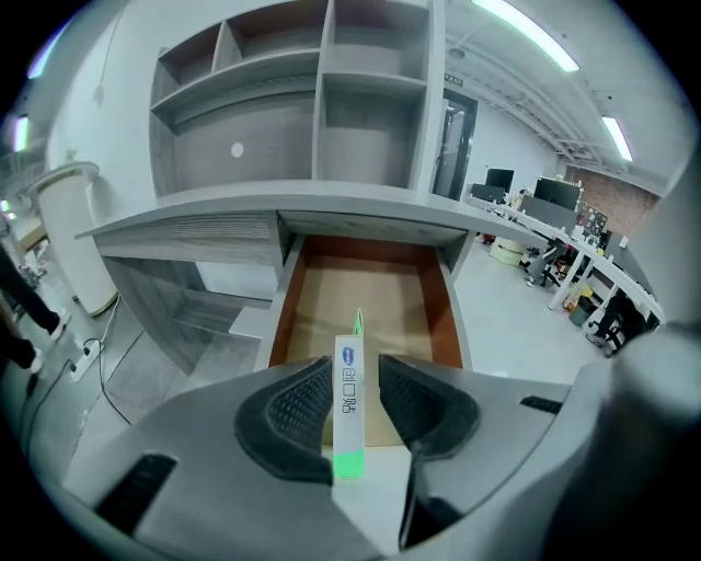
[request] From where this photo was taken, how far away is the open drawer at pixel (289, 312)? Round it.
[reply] 17 cm.
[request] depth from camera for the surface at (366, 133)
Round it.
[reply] 39 cm.
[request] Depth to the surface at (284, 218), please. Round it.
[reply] 16 cm.
